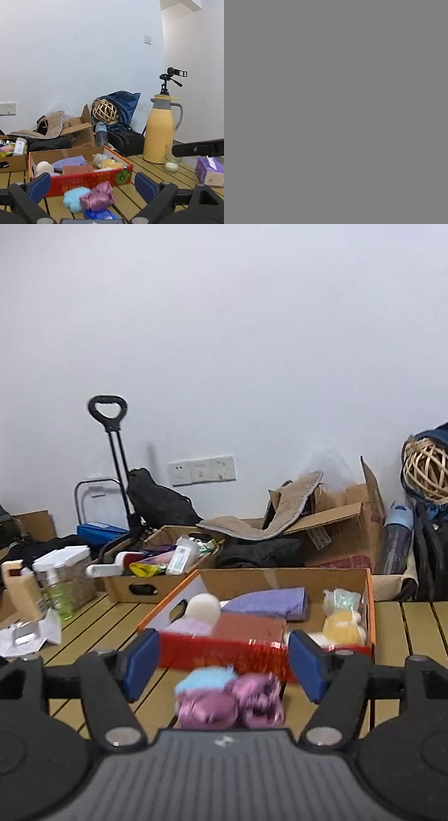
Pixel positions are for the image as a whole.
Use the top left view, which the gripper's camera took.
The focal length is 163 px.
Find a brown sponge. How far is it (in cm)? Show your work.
Position in the image: (77, 169)
Endpoints: (62, 170), (93, 169)
Apparent span = √((93 - 62)² + (170 - 169)²) = 31 px
Physical span ≈ 10.0 cm
Depth = focal length · physical span / apparent span = 163 · 10.0 / 31 = 52.6 cm
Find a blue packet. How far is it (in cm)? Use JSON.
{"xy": [99, 214], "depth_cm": 34.2}
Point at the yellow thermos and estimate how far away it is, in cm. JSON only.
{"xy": [159, 129], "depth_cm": 65.8}
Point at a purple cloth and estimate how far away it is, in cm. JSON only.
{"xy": [70, 159], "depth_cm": 62.3}
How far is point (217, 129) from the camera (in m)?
1.781
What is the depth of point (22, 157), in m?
0.572
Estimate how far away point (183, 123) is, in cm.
232.2
